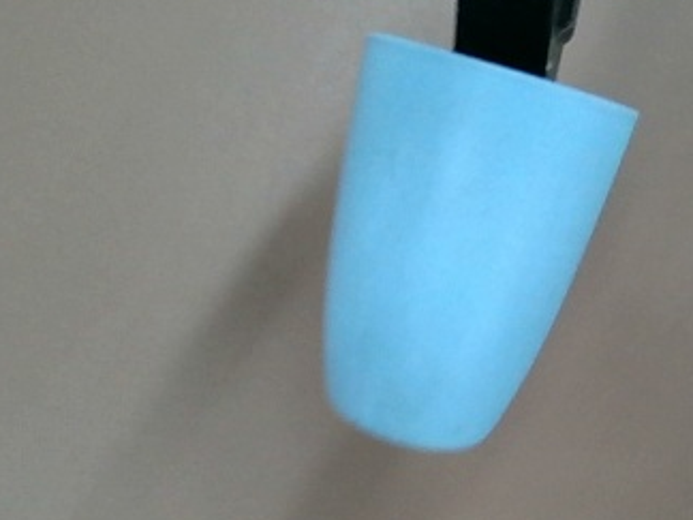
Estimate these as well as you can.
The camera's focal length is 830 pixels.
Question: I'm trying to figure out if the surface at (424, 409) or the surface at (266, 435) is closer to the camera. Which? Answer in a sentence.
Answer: Of the surface at (424, 409) and the surface at (266, 435), the shallower in depth is the surface at (424, 409).

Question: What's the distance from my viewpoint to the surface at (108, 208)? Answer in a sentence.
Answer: The surface at (108, 208) has a depth from the camera of 62.3 cm.

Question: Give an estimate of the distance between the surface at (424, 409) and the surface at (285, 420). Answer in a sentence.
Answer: The distance of the surface at (424, 409) from the surface at (285, 420) is about 31.7 cm.

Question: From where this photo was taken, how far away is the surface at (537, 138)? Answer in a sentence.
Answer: The z-distance from the camera to the surface at (537, 138) is 27.9 cm.

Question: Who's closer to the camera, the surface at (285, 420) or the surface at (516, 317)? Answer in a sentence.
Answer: Looking at the surface at (285, 420) and the surface at (516, 317), what sits nearer the lens is the surface at (516, 317).

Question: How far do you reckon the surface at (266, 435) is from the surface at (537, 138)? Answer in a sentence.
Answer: Measured point to point, the surface at (266, 435) and the surface at (537, 138) are 38.3 cm apart.

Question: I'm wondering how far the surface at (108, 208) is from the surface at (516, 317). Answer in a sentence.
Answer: The 3D distance between the surface at (516, 317) and the surface at (108, 208) comes to 40.3 cm.

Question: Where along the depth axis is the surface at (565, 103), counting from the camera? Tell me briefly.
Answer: The depth of the surface at (565, 103) is 27.8 cm.

